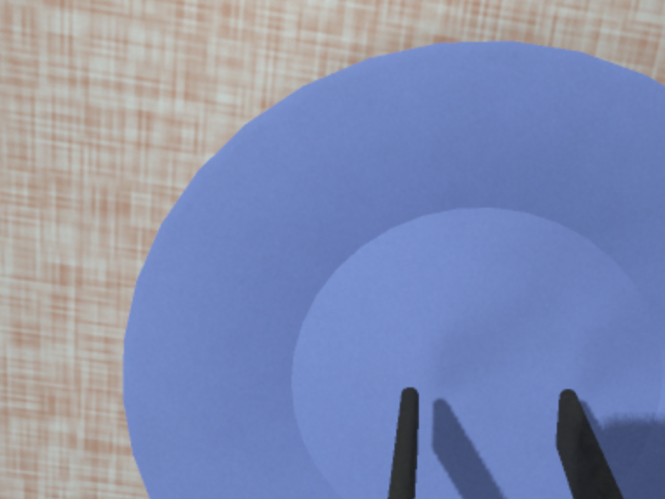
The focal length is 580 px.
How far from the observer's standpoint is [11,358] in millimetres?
185

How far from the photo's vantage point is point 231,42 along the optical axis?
15.3 centimetres

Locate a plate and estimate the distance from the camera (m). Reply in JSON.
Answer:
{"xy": [491, 306], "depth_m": 0.152}

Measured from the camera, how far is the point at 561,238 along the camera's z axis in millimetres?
145

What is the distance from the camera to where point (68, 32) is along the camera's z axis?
0.160m

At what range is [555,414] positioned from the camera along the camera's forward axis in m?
0.156

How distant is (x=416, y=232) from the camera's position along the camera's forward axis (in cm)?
15.2

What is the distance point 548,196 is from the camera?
0.461 feet

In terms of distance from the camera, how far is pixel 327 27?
148 mm
